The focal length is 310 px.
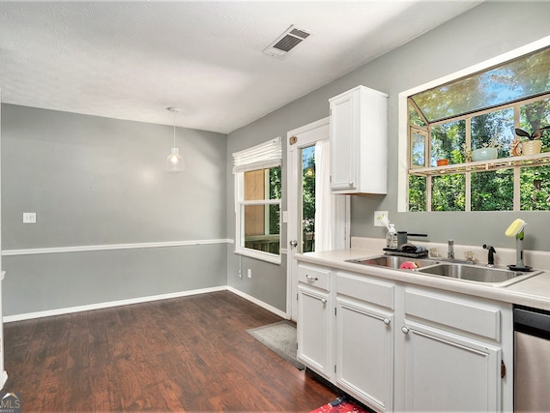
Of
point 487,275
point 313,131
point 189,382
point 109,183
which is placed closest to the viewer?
point 487,275

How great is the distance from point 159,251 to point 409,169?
350 cm

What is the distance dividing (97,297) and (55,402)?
7.00ft

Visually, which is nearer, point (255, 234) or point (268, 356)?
point (268, 356)

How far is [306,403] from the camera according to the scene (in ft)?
6.69

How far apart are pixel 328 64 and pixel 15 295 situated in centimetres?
419

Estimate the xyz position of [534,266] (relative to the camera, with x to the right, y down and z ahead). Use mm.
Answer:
(1372, 318, 1689)

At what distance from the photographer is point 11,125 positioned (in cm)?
356

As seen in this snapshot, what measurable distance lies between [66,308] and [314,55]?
4.00m

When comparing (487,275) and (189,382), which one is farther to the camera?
(189,382)

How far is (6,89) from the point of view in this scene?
3.14 m

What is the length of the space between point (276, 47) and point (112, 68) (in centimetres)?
148

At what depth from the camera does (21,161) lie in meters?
3.61

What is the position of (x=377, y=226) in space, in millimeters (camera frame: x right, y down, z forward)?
(829, 165, 2555)

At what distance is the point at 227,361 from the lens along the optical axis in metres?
2.61

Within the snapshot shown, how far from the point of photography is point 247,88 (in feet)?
10.5

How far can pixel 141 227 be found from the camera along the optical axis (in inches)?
170

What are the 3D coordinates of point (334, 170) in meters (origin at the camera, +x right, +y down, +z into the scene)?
(0.47, -0.28, 2.50)

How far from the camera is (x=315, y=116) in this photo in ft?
10.6

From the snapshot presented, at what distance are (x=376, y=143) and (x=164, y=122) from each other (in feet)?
10.3

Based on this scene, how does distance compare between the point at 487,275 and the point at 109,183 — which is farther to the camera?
the point at 109,183

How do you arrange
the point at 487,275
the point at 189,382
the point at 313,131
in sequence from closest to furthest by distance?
the point at 487,275 → the point at 189,382 → the point at 313,131

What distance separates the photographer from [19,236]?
11.8 ft
